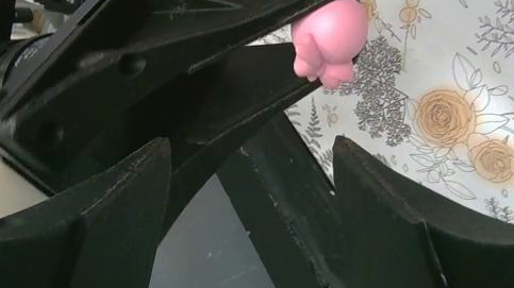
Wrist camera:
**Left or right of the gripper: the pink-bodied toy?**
right

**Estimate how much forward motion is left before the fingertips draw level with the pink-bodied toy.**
0.029 meters

